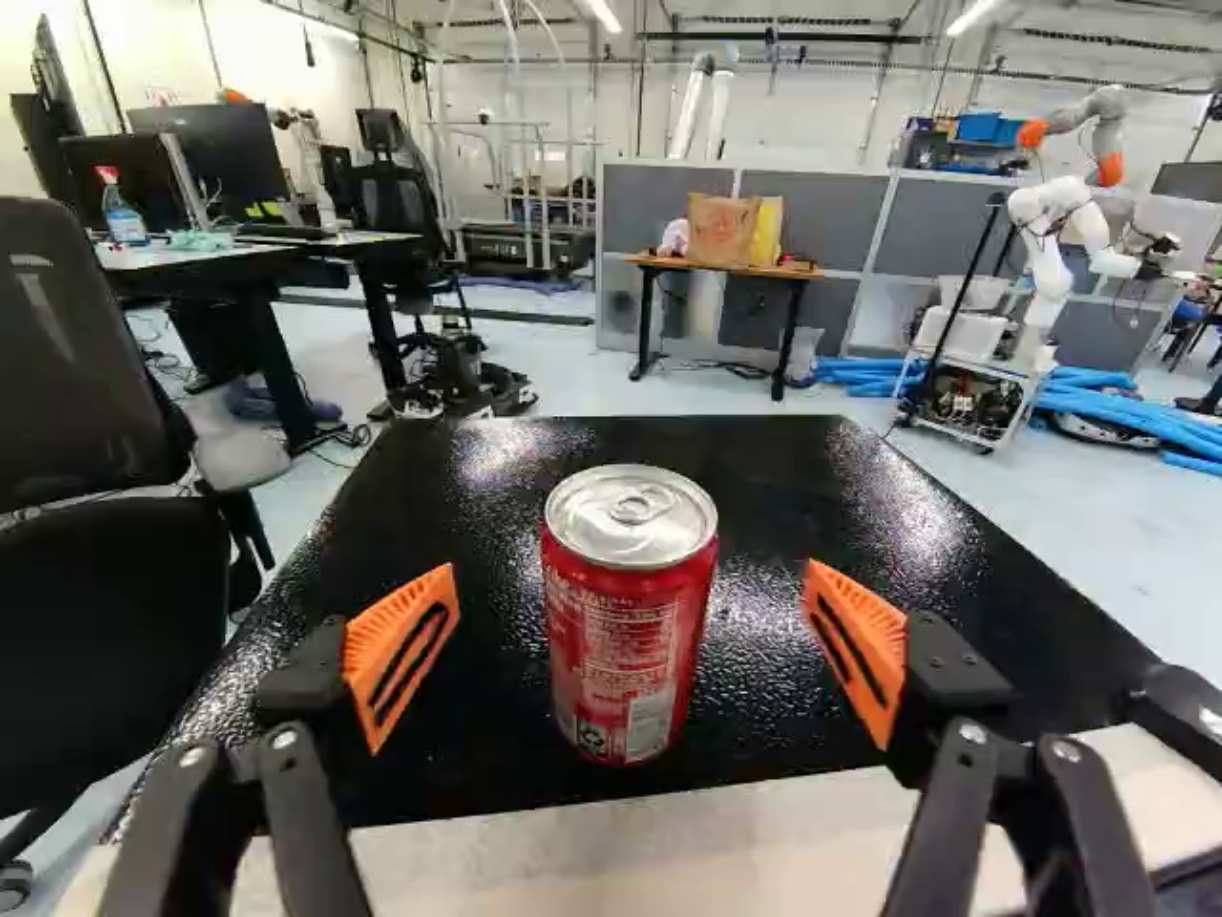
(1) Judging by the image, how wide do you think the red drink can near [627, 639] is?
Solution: 54 mm
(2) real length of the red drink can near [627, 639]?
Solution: 114 mm
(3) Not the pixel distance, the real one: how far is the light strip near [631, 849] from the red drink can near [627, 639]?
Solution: 73 mm
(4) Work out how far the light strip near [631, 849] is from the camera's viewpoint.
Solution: 150 mm
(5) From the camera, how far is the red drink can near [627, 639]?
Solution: 143 mm
